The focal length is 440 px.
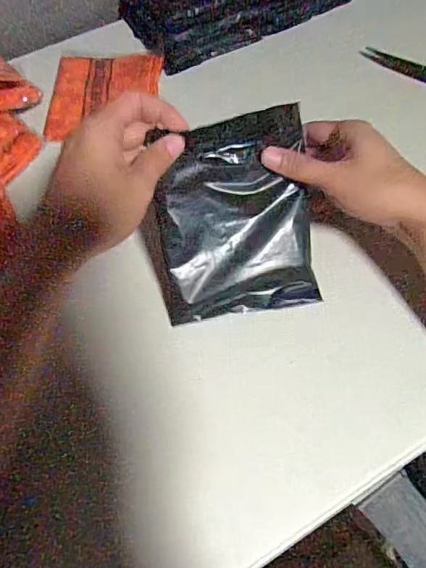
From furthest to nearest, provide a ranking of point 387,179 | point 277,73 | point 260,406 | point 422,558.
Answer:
1. point 422,558
2. point 277,73
3. point 260,406
4. point 387,179

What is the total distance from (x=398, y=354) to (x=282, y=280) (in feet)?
0.374

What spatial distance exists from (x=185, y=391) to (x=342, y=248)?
0.614 ft

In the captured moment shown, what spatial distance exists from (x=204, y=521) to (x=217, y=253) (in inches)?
8.12

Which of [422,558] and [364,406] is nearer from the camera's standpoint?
[364,406]

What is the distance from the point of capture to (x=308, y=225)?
0.386 m

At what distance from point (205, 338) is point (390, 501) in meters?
0.812

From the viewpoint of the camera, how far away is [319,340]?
0.377 meters

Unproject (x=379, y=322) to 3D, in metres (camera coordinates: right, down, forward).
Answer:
(0.143, 0.033, 0.376)

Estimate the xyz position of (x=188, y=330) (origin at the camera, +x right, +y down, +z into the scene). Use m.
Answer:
(-0.022, 0.041, 0.380)

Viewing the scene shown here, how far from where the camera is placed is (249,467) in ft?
1.123

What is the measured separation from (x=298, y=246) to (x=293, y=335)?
7.7 cm

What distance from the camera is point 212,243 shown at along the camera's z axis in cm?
36.6

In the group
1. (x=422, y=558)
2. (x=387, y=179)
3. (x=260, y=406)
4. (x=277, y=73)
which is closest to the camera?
(x=387, y=179)

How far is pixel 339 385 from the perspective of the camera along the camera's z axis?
36.3 cm

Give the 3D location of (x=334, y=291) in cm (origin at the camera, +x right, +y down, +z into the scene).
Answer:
(10.7, 0.7, 38.8)

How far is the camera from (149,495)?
12.99 inches

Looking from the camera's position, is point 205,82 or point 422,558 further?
point 422,558

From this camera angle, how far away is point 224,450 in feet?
1.142

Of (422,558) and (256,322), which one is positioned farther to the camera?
(422,558)

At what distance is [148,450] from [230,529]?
0.273 feet

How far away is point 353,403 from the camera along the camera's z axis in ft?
1.170

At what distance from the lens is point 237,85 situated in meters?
0.594
